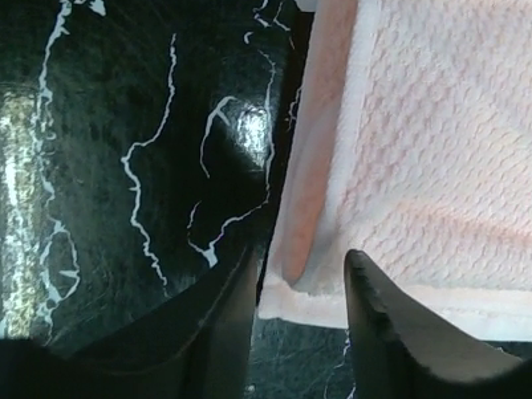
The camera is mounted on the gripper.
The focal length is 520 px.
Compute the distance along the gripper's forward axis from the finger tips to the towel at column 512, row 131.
Still 1.7 in.
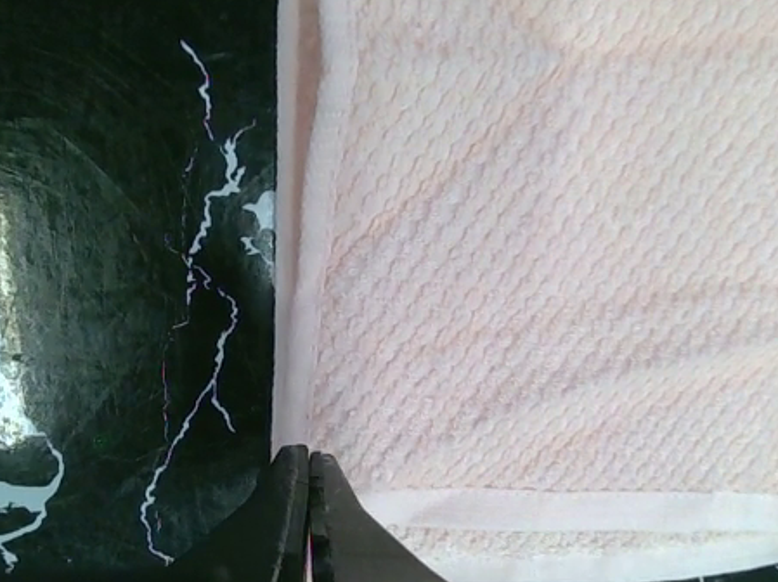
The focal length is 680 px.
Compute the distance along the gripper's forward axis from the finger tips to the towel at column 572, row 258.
Still 1.8 in.
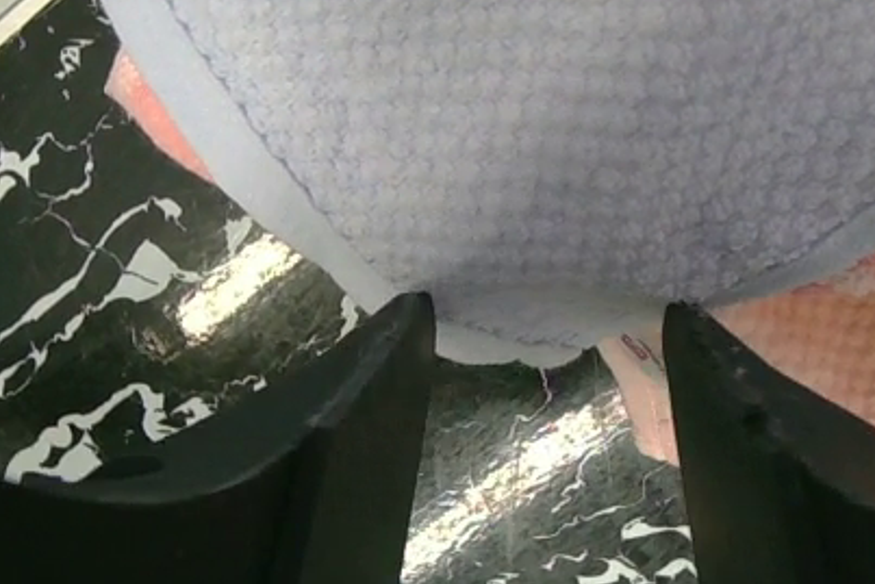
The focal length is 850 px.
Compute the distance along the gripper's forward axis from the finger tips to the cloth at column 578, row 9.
Still 0.7 in.
